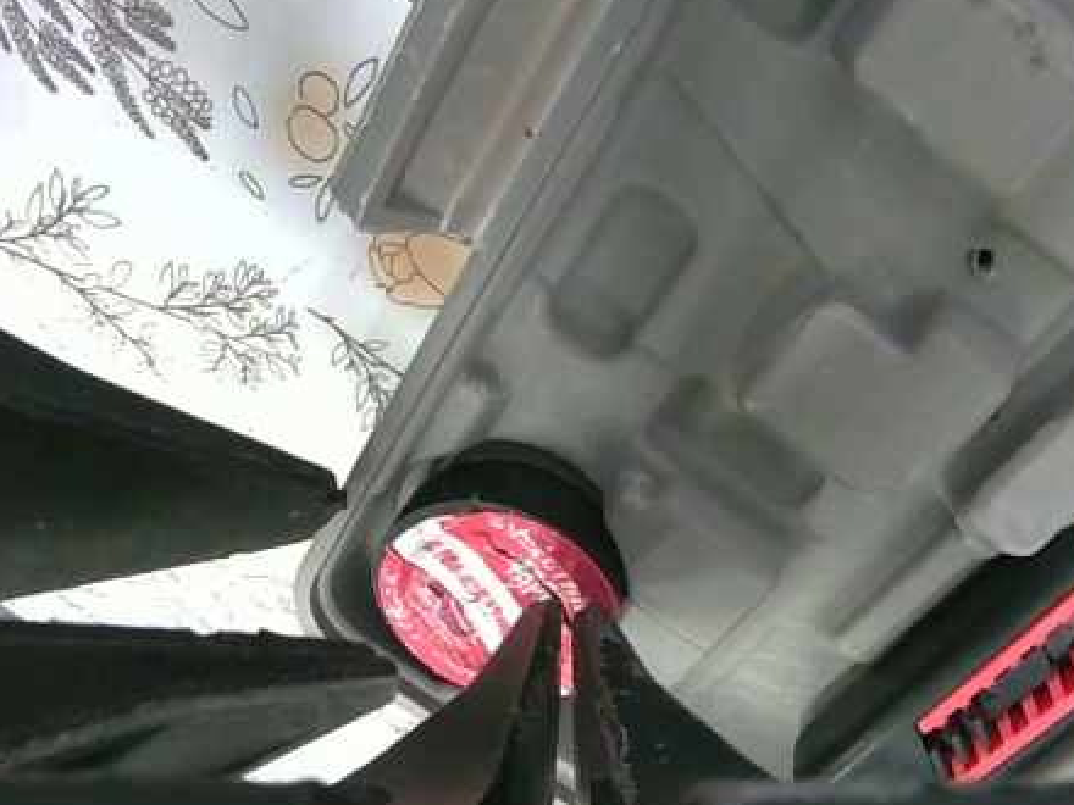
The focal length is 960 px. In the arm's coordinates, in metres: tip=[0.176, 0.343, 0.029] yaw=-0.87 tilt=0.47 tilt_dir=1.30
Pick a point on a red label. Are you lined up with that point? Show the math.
Red label: at (460, 576)
Spot straight below the gripper: (589, 574)
Gap right in the image ≈ -0.017 m
Gap up in the image ≈ 0.006 m
Image right, in the arm's axes = (cos(yaw), sin(yaw)) = (cos(-0.87), sin(-0.87)) = (0.645, -0.764)
Image up, in the arm's axes = (-sin(yaw), cos(yaw)) = (0.764, 0.645)
Move = gap right × image right + gap up × image up = -0.017 × (0.645, -0.764) + 0.006 × (0.764, 0.645) = (-0.006, 0.017) m
Target = tip + move = (0.176, 0.343) + (-0.006, 0.017) = (0.170, 0.360) m
Length of the move = √((-0.006)² + 0.017²) = 0.018 m
Lined up (within 0.02 m)? 0.018 < 0.02, so yes
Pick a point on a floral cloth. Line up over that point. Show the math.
Floral cloth: at (76, 113)
Spot straight below the gripper: (589, 574)
Gap right in the image ≈ -0.093 m
Gap up in the image ≈ 0.070 m
Image right, in the arm's axes = (cos(yaw), sin(yaw)) = (cos(-0.87), sin(-0.87)) = (0.645, -0.764)
Image up, in the arm's axes = (-sin(yaw), cos(yaw)) = (0.764, 0.645)
Move = gap right × image right + gap up × image up = -0.093 × (0.645, -0.764) + 0.070 × (0.764, 0.645) = (-0.007, 0.116) m
Target = tip + move = (0.176, 0.343) + (-0.007, 0.116) = (0.169, 0.459) m
Length of the move = √((-0.007)² + 0.116²) = 0.116 m
Lined up already (within 0.02 m)? 0.116 ≥ 0.02, so no
